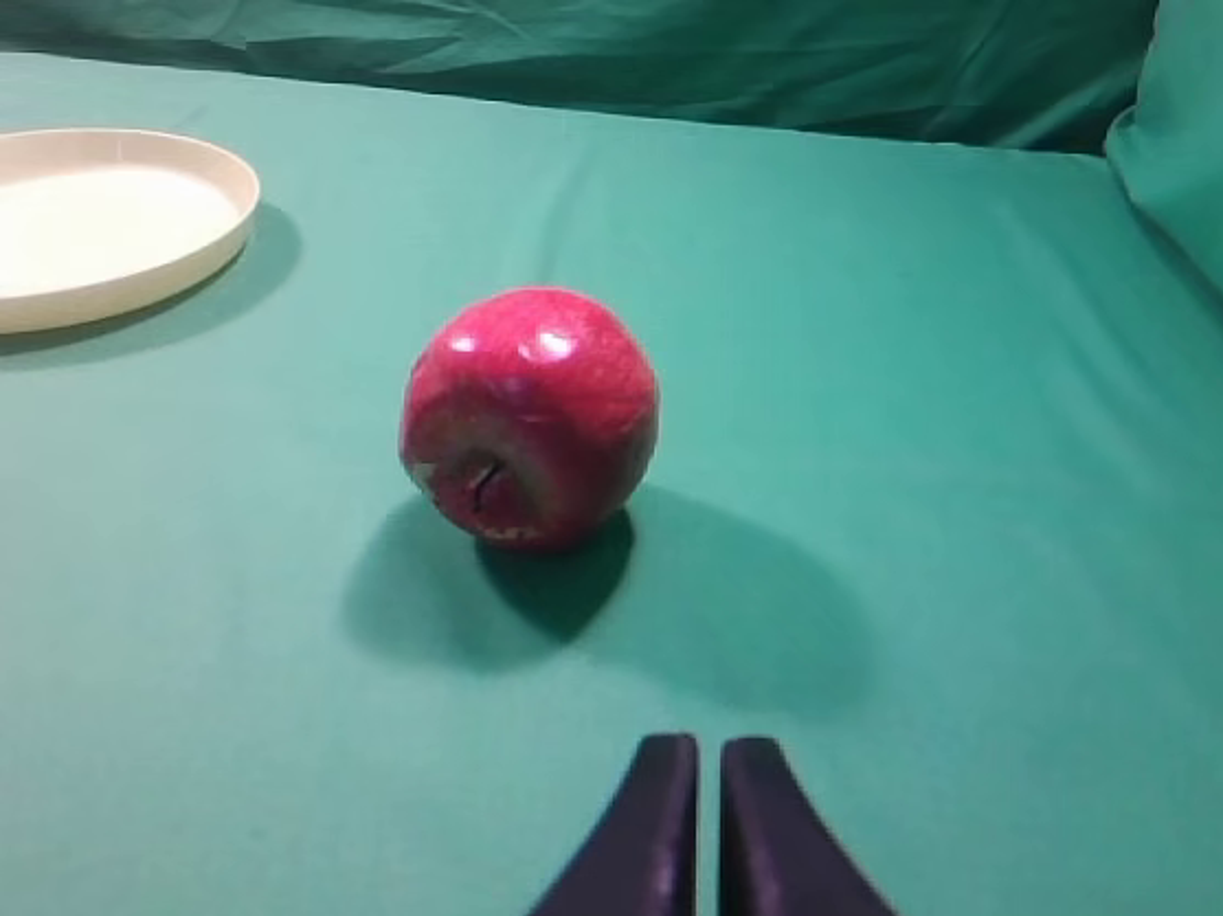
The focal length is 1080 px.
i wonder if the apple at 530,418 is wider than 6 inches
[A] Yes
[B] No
B
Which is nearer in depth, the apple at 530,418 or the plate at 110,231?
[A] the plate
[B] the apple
B
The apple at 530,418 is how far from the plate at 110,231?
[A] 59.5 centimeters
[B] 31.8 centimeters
B
